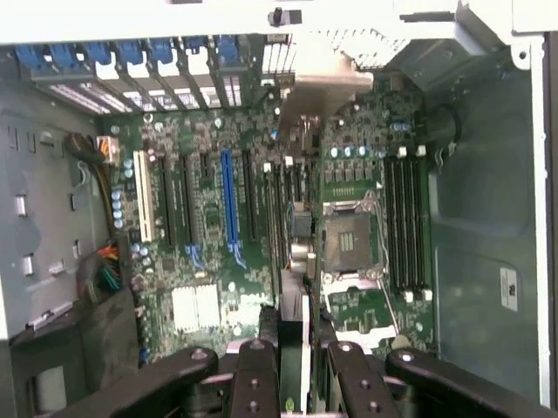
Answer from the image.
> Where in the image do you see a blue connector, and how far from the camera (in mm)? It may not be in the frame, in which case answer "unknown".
column 227, row 199, 333 millimeters
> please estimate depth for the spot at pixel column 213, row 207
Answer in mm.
342 millimeters
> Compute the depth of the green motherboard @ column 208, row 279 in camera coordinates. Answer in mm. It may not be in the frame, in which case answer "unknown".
344 millimeters
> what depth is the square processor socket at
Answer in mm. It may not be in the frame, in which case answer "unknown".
354 millimeters
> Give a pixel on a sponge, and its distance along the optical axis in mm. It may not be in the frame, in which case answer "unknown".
unknown
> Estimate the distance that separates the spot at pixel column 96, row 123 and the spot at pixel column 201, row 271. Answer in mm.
176 millimeters
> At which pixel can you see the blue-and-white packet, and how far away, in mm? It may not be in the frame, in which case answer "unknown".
unknown
